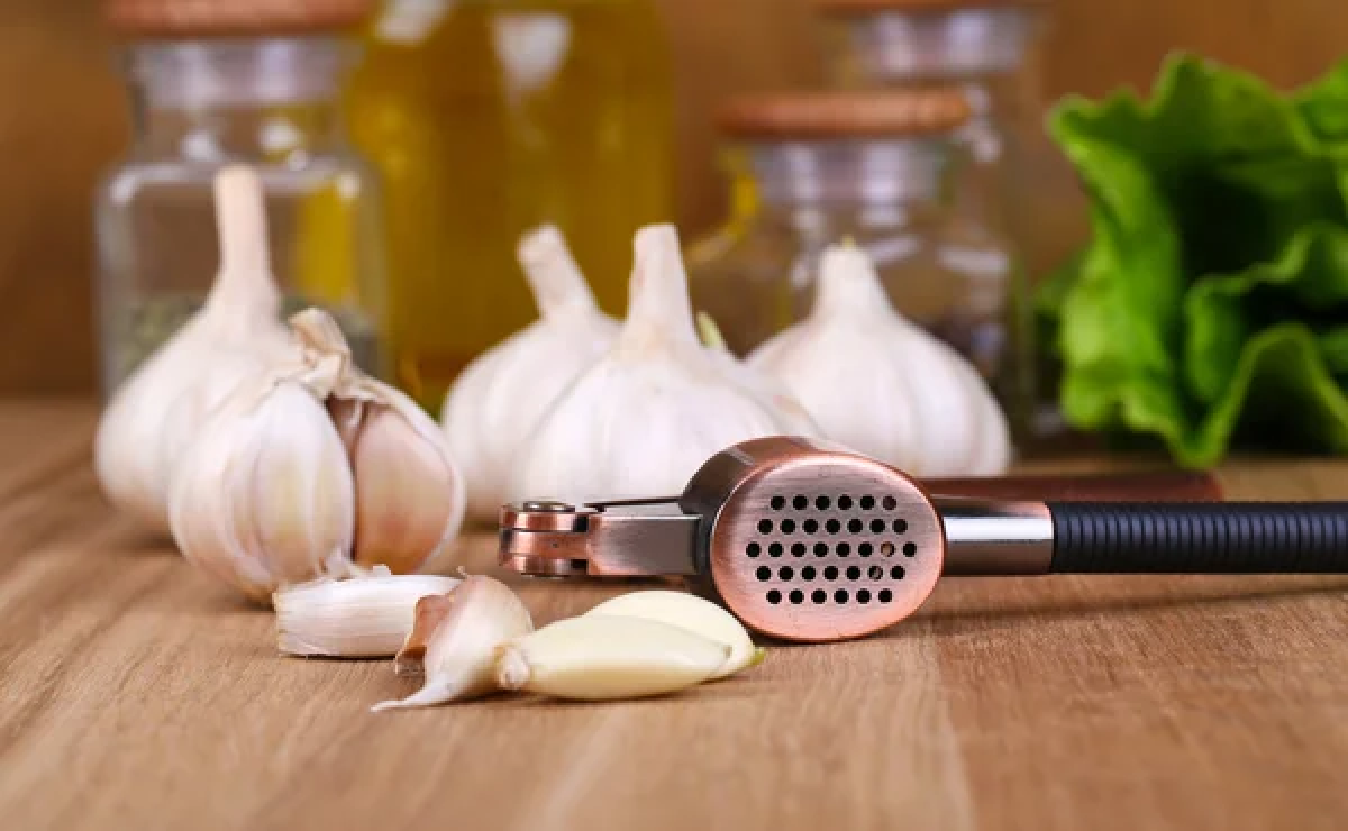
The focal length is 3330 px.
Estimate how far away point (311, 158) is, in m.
0.87
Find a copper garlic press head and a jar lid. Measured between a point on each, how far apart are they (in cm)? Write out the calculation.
Copper garlic press head: pixel (758, 537), depth ~ 62.2 cm
Jar lid: pixel (845, 113), depth ~ 82.0 cm
Difference in the image plane ~ 10.1 cm
Depth difference = 82.0 - 62.2 = 19.8 cm
Distance = sqrt(difference in the image plane**2 + depth difference**2) = sqrt(10.1**2 + 19.8**2) = 22.2 cm
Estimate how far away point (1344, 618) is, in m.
0.65
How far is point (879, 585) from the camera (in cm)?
62.7
